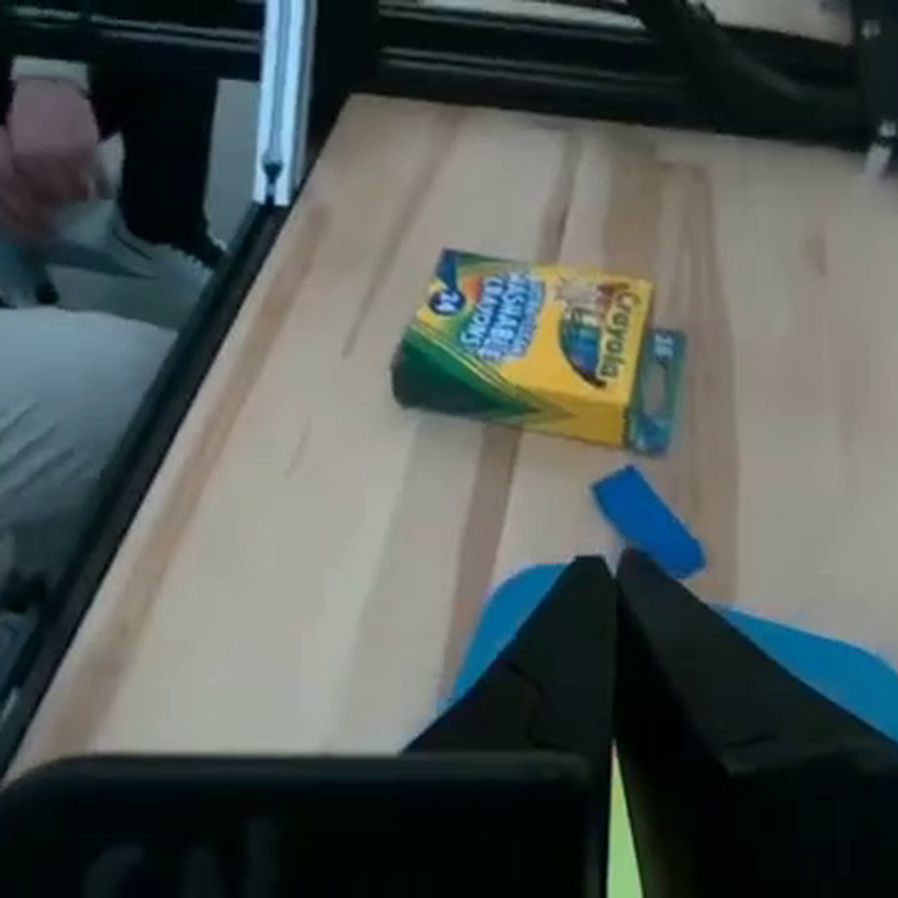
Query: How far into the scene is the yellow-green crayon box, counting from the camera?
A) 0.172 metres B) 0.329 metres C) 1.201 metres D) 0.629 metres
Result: B) 0.329 metres
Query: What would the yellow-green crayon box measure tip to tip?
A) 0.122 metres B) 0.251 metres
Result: A) 0.122 metres
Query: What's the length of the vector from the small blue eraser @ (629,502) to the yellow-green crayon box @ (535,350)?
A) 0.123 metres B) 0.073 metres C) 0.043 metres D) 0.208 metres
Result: B) 0.073 metres
